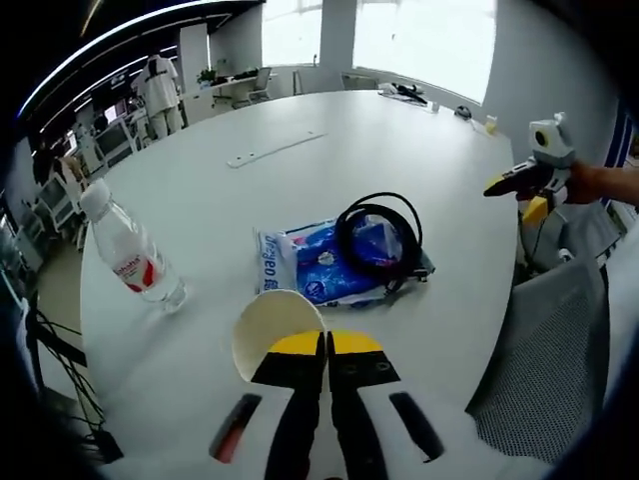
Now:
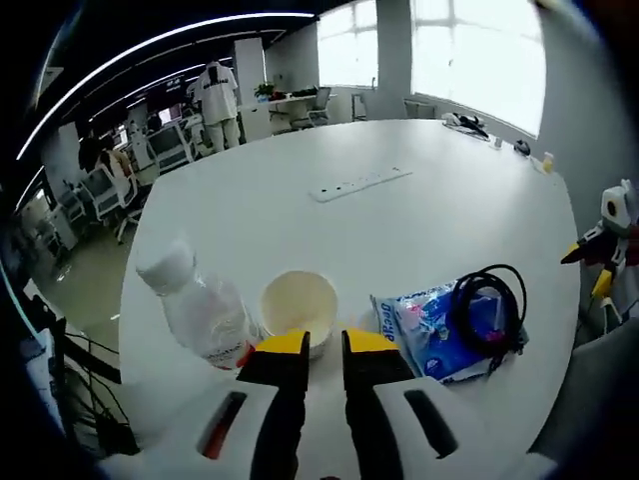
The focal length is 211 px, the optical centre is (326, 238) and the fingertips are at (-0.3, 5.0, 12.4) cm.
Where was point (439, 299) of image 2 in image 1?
[327, 229]
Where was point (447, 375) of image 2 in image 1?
[332, 299]
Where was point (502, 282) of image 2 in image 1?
[389, 209]
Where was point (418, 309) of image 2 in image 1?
[304, 239]
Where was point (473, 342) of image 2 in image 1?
[362, 268]
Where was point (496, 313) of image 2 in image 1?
[385, 239]
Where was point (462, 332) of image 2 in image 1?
[349, 258]
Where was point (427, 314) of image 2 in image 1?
[310, 242]
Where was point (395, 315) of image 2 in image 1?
[278, 245]
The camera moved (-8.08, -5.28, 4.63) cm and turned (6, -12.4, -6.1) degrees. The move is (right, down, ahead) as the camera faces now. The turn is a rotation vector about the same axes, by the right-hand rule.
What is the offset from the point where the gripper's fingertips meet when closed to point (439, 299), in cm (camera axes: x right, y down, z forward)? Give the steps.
In image 1: (327, 229)
Lens distortion: too large to triangulate
Depth by eye ≈ 22.3 cm
Right of the camera ≈ 13.9 cm
Down from the camera ≈ 7.5 cm
Offset = (right, down, depth) - fingertips = (13.9, 7.5, 22.3) - (-0.3, 5.0, 12.4) = (14.2, 2.5, 9.9) cm
Between the fingers? no
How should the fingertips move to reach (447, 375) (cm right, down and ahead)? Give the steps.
In image 1: (332, 299)
Lens distortion: too large to triangulate
Depth by eye ≈ 15.6 cm
Right of the camera ≈ 12.6 cm
Down from the camera ≈ 14.2 cm
Offset = (right, down, depth) - fingertips = (12.6, 14.2, 15.6) - (-0.3, 5.0, 12.4) = (12.9, 9.2, 3.2) cm
Between the fingers? no
